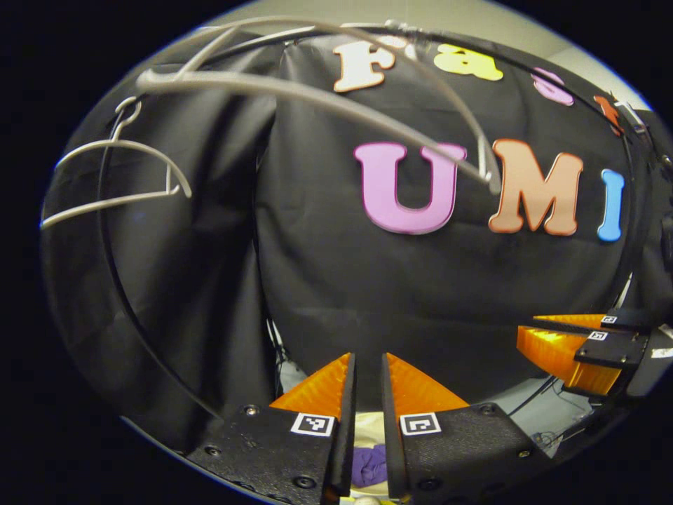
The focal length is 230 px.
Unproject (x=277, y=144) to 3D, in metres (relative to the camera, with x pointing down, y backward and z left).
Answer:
(-0.393, -0.638, 0.203)

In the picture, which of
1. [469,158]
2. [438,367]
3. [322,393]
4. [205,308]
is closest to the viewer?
[322,393]

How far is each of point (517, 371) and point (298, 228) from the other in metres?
0.971

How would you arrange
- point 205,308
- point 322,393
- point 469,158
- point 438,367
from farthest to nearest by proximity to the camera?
point 438,367, point 205,308, point 469,158, point 322,393

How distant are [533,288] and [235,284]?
35.64 inches

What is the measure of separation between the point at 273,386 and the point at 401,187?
2.991 feet

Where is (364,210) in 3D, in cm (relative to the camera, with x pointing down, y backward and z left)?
(-13.4, -61.8, -7.8)

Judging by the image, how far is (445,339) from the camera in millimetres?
585

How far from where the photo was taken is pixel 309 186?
2.120 ft

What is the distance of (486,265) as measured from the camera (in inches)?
20.21

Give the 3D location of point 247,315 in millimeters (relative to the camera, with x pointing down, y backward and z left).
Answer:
(228, -659, 295)

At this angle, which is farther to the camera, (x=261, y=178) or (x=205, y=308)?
(x=261, y=178)

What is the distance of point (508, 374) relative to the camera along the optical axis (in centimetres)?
52.4

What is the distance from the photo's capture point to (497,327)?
527 mm

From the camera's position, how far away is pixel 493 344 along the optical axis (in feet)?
1.759

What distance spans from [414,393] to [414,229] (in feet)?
1.744

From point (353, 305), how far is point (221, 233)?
449 millimetres

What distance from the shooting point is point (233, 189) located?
23.46 inches

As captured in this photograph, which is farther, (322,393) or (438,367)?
(438,367)

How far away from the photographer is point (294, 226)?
0.670m

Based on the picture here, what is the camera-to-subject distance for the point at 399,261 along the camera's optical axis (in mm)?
599

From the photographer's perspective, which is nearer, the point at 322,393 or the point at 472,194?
the point at 322,393

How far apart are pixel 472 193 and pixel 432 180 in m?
0.117
